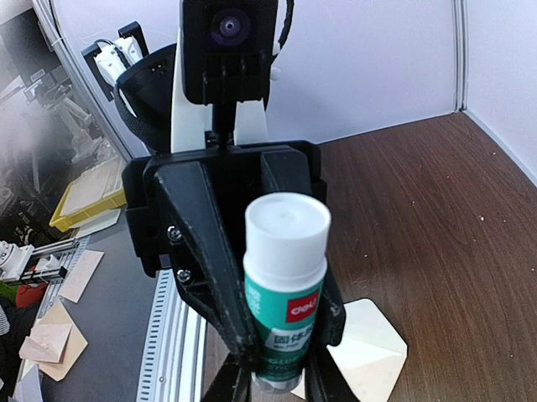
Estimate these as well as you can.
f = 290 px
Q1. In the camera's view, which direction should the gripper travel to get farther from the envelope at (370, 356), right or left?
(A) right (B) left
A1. (B) left

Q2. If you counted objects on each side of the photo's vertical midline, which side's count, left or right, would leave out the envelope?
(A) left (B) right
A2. (A) left

